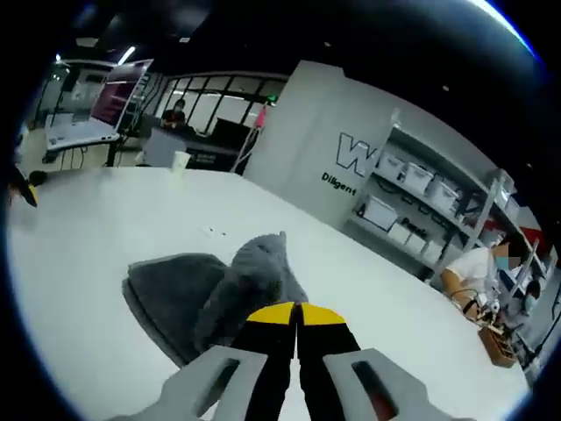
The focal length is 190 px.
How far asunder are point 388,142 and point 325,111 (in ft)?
3.264

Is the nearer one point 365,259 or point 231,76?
point 365,259

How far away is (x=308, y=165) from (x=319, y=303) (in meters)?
2.404

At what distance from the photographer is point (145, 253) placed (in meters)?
0.246

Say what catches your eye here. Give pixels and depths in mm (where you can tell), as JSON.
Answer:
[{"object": "seated person", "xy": [473, 272]}, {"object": "cup", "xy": [180, 160], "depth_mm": 632}, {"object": "white table", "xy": [79, 237]}, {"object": "grey towel", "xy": [188, 294]}]

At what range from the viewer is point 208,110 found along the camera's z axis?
380.9 centimetres

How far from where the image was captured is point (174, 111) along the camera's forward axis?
7.637 ft

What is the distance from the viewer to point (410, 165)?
5.143 ft

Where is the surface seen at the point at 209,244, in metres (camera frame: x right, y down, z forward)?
(-0.173, 0.056, 0.374)

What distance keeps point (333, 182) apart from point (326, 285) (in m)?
2.254

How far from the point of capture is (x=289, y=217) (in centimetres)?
78.1

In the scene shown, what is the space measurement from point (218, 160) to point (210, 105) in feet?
8.855

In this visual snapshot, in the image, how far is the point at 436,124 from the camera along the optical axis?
5.837 feet

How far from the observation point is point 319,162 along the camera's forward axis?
2.519 metres

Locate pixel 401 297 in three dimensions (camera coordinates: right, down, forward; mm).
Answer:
(387, 274, 513)

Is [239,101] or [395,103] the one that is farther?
[239,101]

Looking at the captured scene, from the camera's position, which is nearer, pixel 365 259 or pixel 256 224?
pixel 256 224

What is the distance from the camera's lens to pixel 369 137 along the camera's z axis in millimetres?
2247
